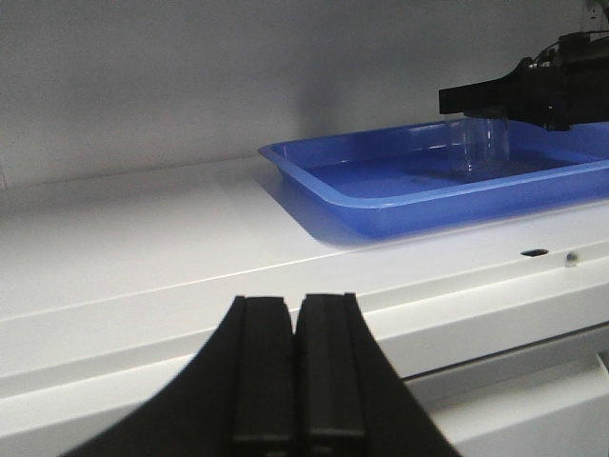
How much distance separates the camera from point [566, 31]?
a: 352 millimetres
b: 507 millimetres
c: 1049 millimetres
d: 729 millimetres
d: 729 millimetres
Which is at a greater distance from the camera, point [364, 438] or point [209, 143]?
a: point [209, 143]
b: point [364, 438]
a: point [209, 143]
What's the camera depth reading for point [525, 161]?
a: 973 millimetres
b: 481 millimetres
c: 238 millimetres
d: 1969 millimetres
b: 481 millimetres
So how far away from us is point [411, 106] in this picture?
a: 690 millimetres
b: 1443 millimetres
c: 329 millimetres
a: 690 millimetres
Calculate the distance from point [566, 31] to point [211, 123].
a: 564 millimetres
b: 1719 millimetres
c: 984 millimetres
d: 323 millimetres
a: 564 millimetres
Is it the case that point [211, 123] is closer to the camera than point [500, 202]?
a: Yes
b: No
b: No
Can you estimate how far point [411, 106] is from point [364, 438]?
a: 666 millimetres
b: 1440 millimetres
a: 666 millimetres
Estimate the distance that separates point [209, 143] and point [525, 161].
a: 375 millimetres
b: 198 millimetres
a: 375 millimetres
